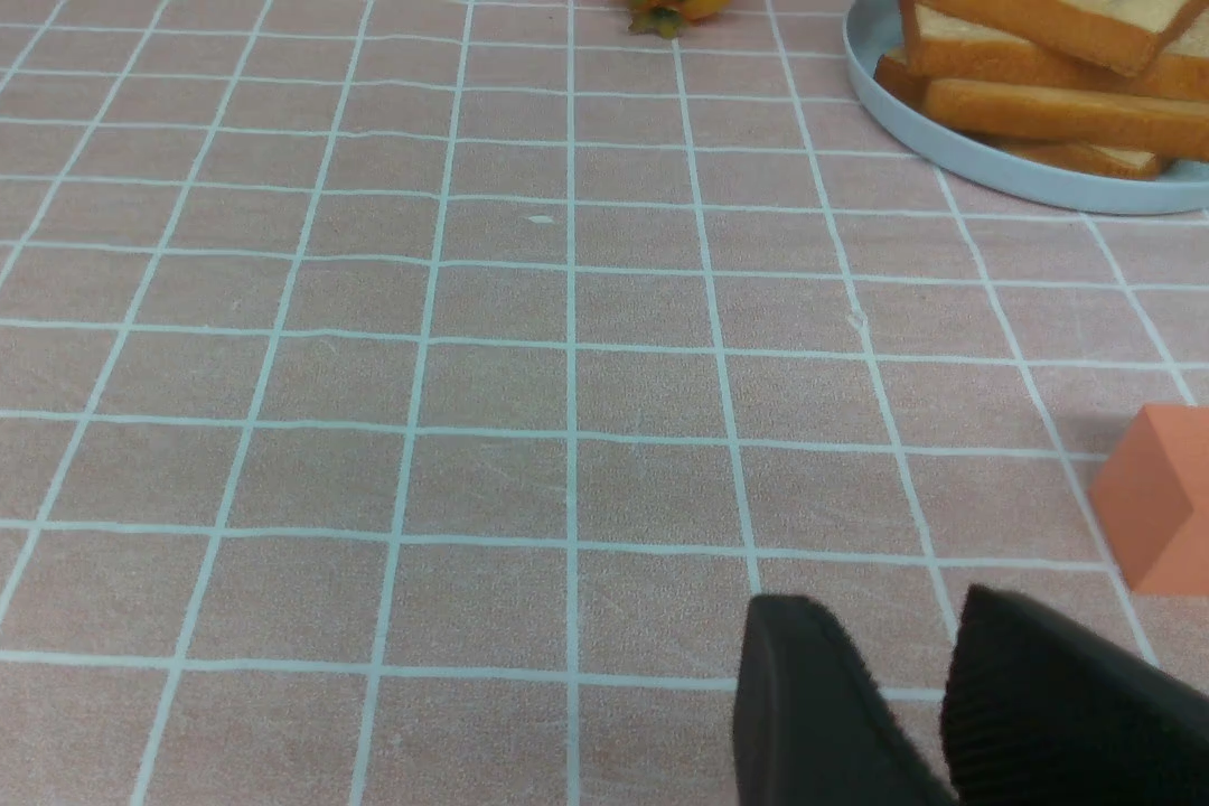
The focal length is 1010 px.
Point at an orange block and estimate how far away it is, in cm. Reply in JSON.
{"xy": [1160, 505], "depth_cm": 26.0}
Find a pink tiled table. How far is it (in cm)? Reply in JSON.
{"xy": [402, 371], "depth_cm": 32.1}
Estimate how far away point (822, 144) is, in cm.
41.4
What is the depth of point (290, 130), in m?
0.413
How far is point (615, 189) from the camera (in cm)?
39.1
